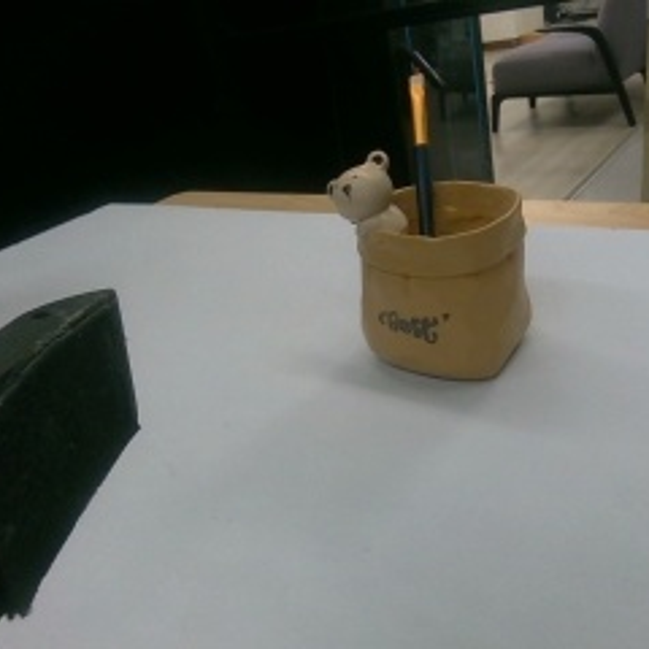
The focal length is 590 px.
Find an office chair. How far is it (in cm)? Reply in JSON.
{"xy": [574, 63], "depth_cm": 313.7}
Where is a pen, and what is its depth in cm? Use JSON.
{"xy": [420, 155], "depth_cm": 29.9}
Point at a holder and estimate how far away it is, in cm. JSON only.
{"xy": [444, 285], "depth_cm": 25.6}
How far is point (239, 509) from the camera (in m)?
0.237
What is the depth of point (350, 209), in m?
0.262
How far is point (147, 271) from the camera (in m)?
0.496
